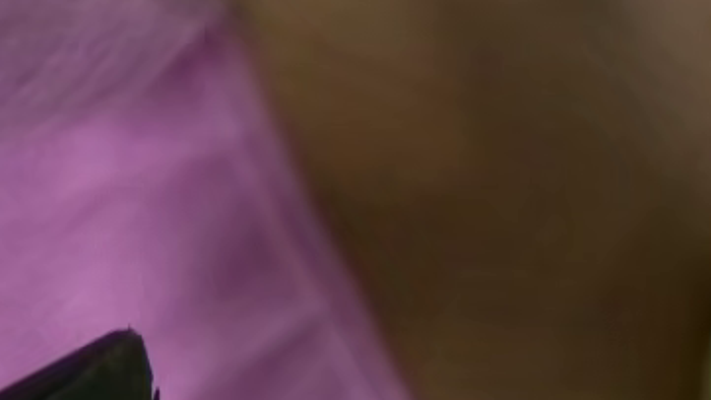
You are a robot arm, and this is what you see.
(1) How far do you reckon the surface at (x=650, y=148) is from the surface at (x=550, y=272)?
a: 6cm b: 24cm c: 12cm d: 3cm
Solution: a
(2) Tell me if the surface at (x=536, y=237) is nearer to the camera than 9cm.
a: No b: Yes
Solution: a
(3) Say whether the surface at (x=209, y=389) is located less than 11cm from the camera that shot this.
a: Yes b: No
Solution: b
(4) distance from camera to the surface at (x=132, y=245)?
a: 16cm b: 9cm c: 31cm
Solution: a
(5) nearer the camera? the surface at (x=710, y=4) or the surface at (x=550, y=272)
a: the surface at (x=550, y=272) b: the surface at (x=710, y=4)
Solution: a
